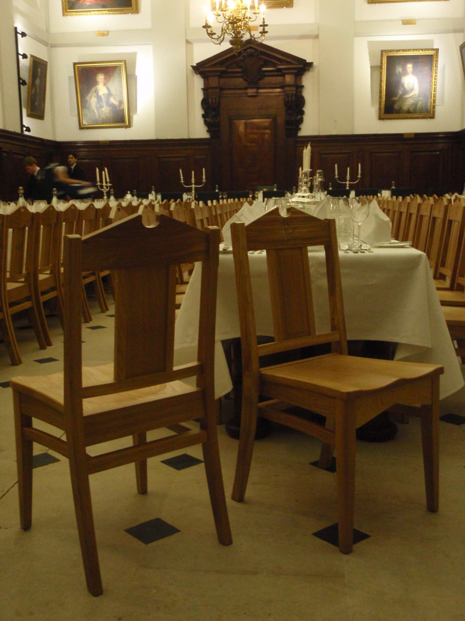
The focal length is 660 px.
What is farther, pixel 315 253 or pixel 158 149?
pixel 158 149

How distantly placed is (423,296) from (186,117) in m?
11.2

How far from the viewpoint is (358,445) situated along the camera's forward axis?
2.73 metres

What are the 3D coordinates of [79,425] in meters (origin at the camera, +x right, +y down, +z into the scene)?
(-0.39, 0.29, 1.67)

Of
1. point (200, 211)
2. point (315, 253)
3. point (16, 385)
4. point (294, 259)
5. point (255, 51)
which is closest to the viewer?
point (16, 385)

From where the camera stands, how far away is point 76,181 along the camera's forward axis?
10477mm

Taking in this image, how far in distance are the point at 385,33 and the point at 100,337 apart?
33.7 ft

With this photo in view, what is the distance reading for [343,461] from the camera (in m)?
1.85

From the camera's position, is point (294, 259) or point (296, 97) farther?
point (296, 97)

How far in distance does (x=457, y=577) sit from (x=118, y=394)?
106 centimetres

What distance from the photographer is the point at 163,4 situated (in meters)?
12.7

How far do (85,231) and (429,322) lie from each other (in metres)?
3.86

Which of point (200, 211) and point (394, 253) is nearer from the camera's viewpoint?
point (394, 253)

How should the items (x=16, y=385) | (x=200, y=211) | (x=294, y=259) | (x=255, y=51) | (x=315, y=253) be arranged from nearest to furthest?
(x=16, y=385)
(x=294, y=259)
(x=315, y=253)
(x=200, y=211)
(x=255, y=51)

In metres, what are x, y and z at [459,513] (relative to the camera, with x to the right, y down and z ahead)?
(0.74, 0.66, 2.12)

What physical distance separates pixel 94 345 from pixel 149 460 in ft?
6.84

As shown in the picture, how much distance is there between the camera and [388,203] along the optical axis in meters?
6.81

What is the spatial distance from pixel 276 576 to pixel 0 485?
1134mm

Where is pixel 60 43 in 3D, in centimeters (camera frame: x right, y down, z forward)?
(-336, -521, 1284)

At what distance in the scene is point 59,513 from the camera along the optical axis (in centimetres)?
217

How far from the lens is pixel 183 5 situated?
41.6 feet

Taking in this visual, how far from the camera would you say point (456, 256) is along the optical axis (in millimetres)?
3490

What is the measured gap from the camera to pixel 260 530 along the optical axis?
80.7 inches
